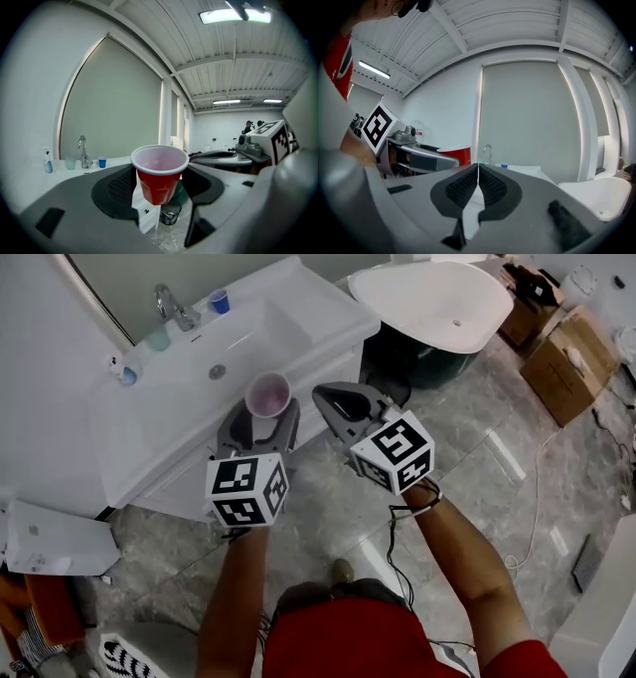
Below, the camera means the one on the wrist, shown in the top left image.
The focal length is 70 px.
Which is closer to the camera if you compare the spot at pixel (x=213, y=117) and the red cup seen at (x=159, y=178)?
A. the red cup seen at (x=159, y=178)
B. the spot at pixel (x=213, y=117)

A.

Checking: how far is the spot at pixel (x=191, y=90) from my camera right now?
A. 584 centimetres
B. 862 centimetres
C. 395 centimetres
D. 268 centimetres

D.

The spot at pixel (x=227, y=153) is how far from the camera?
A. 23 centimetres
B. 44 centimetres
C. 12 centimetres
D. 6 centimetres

C.

